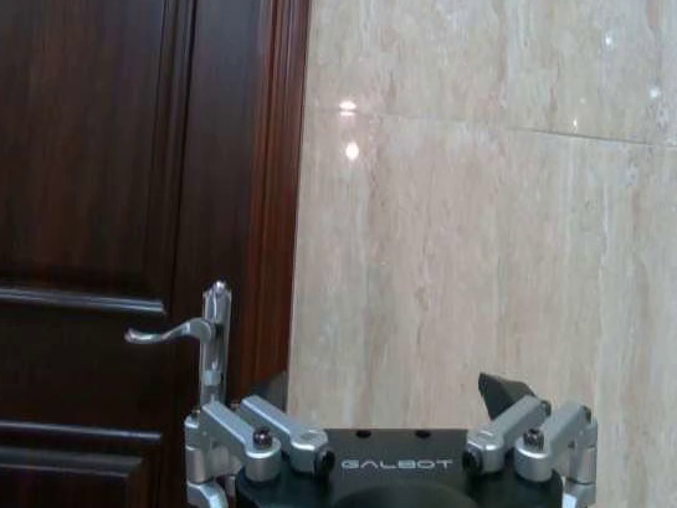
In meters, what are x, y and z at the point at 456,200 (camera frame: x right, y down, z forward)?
(0.144, -0.049, 0.480)

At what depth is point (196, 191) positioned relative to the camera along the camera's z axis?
58.9 cm

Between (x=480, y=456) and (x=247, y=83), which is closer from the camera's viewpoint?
(x=480, y=456)

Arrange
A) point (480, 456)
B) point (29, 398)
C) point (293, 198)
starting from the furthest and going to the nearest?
point (29, 398) > point (293, 198) > point (480, 456)

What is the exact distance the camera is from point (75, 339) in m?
0.583

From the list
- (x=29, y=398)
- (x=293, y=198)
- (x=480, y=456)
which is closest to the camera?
(x=480, y=456)

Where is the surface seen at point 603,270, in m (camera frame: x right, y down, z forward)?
(0.325, 0.015, 0.468)

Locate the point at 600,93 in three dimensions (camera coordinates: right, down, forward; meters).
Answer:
(0.331, -0.152, 0.481)

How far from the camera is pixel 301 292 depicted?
481 mm

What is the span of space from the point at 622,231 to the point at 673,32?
20.8 centimetres

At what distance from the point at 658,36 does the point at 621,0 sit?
5.9 cm

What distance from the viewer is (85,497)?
0.572 m

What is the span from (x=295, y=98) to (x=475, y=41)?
23.2 centimetres

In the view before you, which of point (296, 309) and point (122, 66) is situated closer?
point (296, 309)

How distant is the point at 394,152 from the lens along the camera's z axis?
0.486 m

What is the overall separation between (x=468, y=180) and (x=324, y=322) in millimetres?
218

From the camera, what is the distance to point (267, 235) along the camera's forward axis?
46.3cm

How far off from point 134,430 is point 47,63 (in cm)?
42.1

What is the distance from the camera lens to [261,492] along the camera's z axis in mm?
124

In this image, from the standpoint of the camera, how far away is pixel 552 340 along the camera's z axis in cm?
46.5

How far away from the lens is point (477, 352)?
468 millimetres

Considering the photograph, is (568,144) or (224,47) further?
(224,47)

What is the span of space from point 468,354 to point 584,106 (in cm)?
27.6
